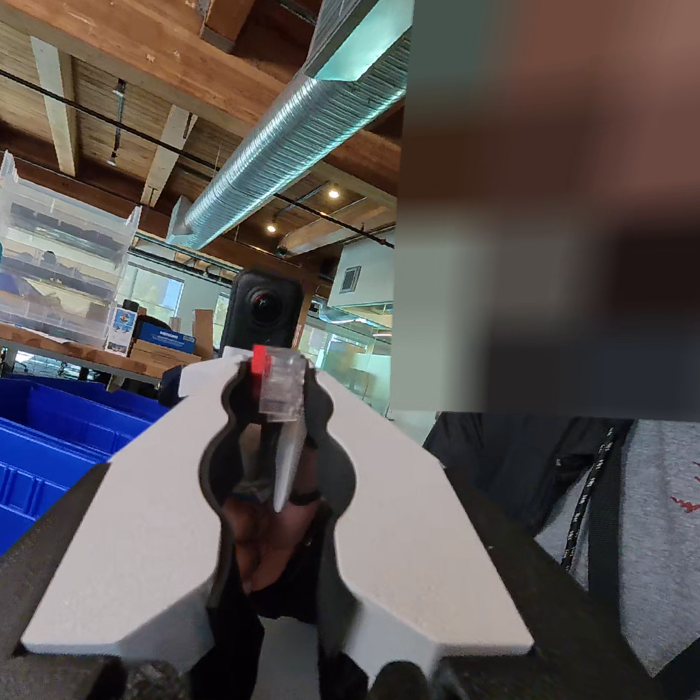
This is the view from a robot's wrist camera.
- the spot at pixel (82, 443) vs the spot at pixel (116, 615) farther: the spot at pixel (82, 443)
- the spot at pixel (647, 599) vs the spot at pixel (447, 607) farther: the spot at pixel (647, 599)
- the spot at pixel (85, 74) vs the spot at pixel (33, 621) farther: the spot at pixel (85, 74)
- the spot at pixel (447, 607)–the spot at pixel (375, 513) distance: 2.0cm
